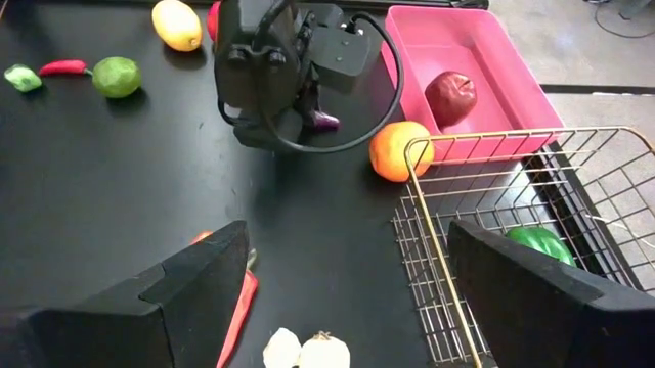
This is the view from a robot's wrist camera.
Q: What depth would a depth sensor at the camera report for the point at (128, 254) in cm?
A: Around 32.9 centimeters
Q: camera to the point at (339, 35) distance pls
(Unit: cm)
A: Around 30.4 centimeters
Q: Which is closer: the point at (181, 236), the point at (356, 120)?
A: The point at (181, 236)
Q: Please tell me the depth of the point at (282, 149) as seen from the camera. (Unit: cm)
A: Around 32.4 centimeters
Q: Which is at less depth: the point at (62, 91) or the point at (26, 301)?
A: The point at (26, 301)
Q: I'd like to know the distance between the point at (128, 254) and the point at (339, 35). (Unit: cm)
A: Around 29.4 centimeters
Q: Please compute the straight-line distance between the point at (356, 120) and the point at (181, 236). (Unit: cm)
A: Around 26.7 centimeters
